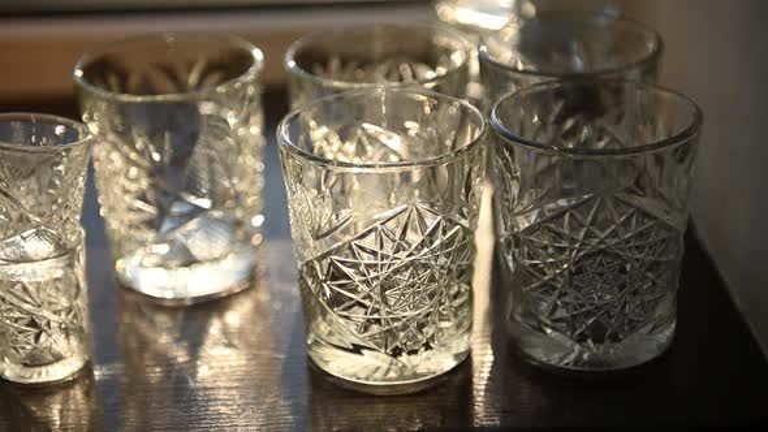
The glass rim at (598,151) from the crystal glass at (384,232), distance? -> 9.2 centimetres
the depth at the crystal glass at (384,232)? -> 75.4 centimetres
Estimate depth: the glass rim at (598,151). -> 73.4 centimetres
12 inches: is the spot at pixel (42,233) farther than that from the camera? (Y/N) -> Y
